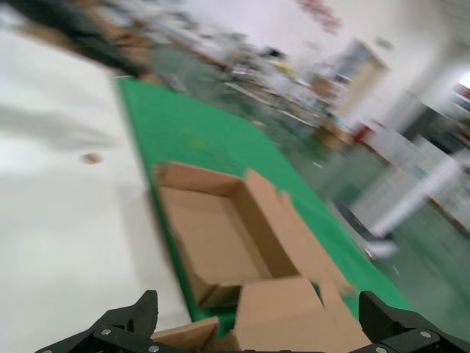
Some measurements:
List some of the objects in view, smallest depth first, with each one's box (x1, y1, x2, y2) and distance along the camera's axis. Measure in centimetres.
open cardboard box: [151, 317, 218, 353], 31.0 cm
open cardboard box: [214, 277, 370, 353], 38.4 cm
open cardboard box: [156, 163, 351, 307], 53.9 cm
green mat: [118, 79, 409, 334], 73.0 cm
white machine: [330, 132, 461, 258], 221.4 cm
red object: [354, 125, 373, 142], 672.1 cm

